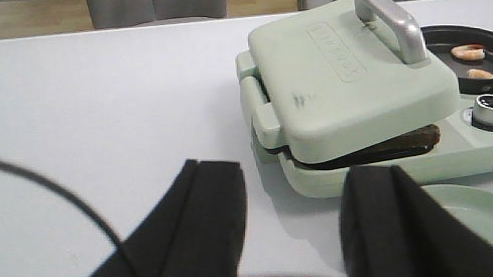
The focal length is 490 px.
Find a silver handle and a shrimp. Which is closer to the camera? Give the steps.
Silver handle: at (372, 2), depth ≈ 52.4 cm
Shrimp: at (471, 50), depth ≈ 65.6 cm
Depths: 52.4 < 65.6
Closer to the camera: silver handle
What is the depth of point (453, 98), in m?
0.45
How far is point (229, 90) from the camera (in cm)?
69.6
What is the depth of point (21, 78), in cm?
73.0
